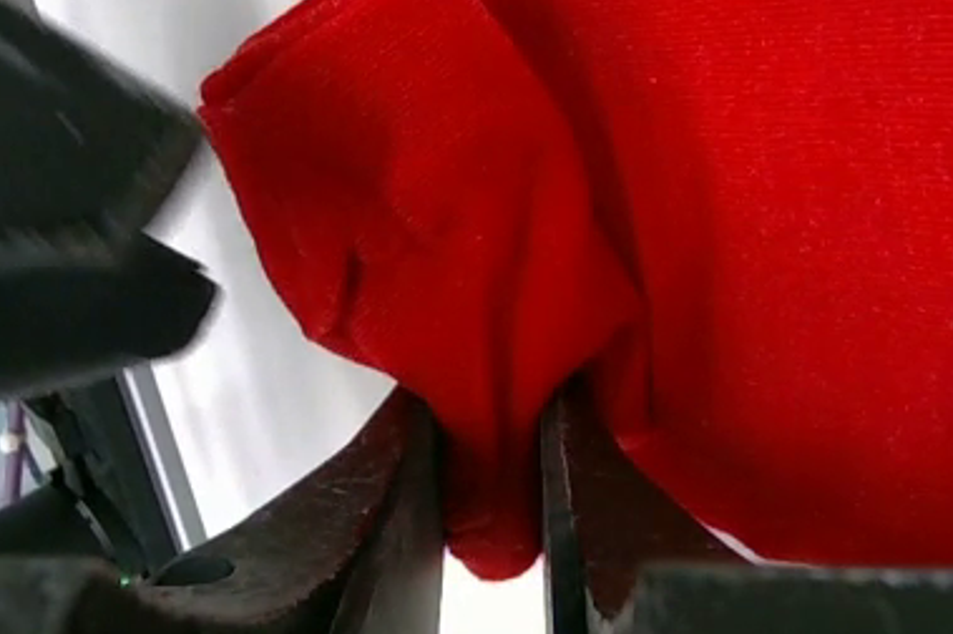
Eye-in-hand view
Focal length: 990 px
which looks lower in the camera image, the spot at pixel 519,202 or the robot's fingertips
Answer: In the camera image, the robot's fingertips appear lower than the spot at pixel 519,202.
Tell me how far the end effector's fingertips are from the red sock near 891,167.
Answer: Estimated at 2.8 inches.
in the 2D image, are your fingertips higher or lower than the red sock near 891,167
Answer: In the 2D image, the fingertips appear lower than the red sock near 891,167.
